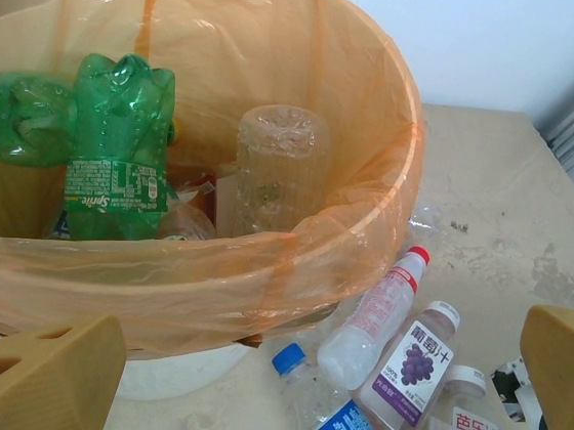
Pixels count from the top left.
[request] If a tool sweeps the grape bottle near (x=414, y=362) leftward in the camera image, does the grape bottle near (x=414, y=362) get closer to the green bottle near (x=120, y=143)?
[reply] yes
[request] Moving the green bottle near (x=120, y=143) away from the photo's centre by pushing: which side is the pusher on, right or left?
[reply] right
[request] Leaving out the nearer of the green bottle near (x=120, y=143) and the grape bottle near (x=414, y=362) to the camera, is the grape bottle near (x=414, y=362) the one left?
[reply] yes
[request] Suppose the green bottle near (x=120, y=143) and the grape bottle near (x=414, y=362) were shifted, keeping their distances from the camera, so it looked straight through both. Which would be at the back, the grape bottle near (x=414, y=362) or the green bottle near (x=120, y=143)?
[reply] the grape bottle
[request] A graduated filter darkens the photo progressively toward its bottom edge. Which of the grape bottle near (x=414, y=362) or the green bottle near (x=120, y=143) gets darkened more?
[reply] the grape bottle
[request] Gust hitting the grape bottle near (x=414, y=362) on its outward-facing side: would it move right or left in the photo?
[reply] left
